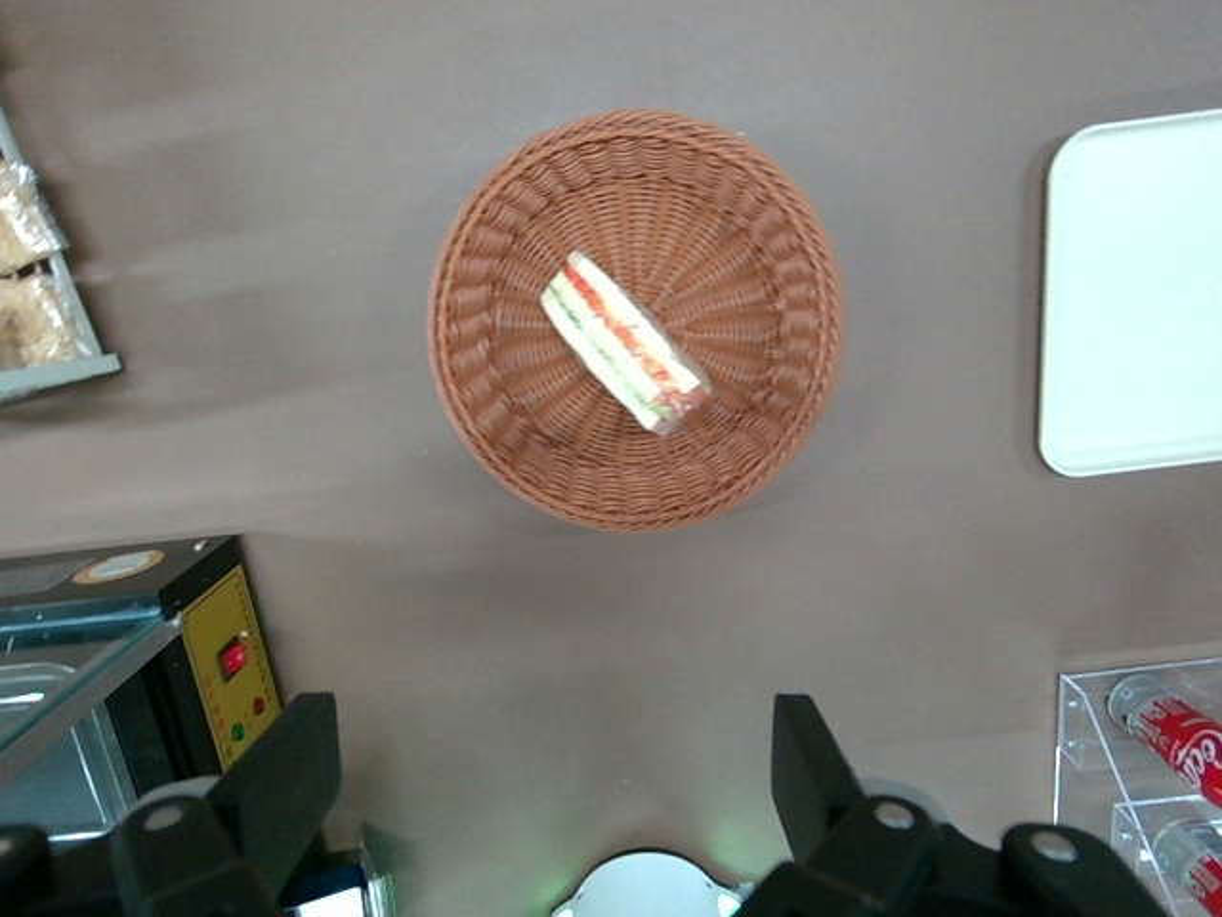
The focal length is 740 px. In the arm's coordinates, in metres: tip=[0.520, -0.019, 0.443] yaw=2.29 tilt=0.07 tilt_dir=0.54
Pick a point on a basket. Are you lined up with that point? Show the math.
Basket: at (745, 268)
Spot straight below the gripper: (604, 404)
Gap right in the image ≈ 0.107 m
Gap up in the image ≈ 0.102 m
Image right, in the arm's axes = (cos(yaw), sin(yaw)) = (cos(2.29), sin(2.29)) = (-0.659, 0.752)
Image up, in the arm's axes = (-sin(yaw), cos(yaw)) = (-0.752, -0.659)
Move = gap right × image right + gap up × image up = 0.107 × (-0.659, 0.752) + 0.102 × (-0.752, -0.659) = (-0.147, 0.013) m
Target = tip + move = (0.520, -0.019) + (-0.147, 0.013) = (0.373, -0.006) m
Distance to move = √((-0.147)² + 0.013²) = 0.148 m
Lined up (within 0.02 m)? 0.148 ≥ 0.02, so no
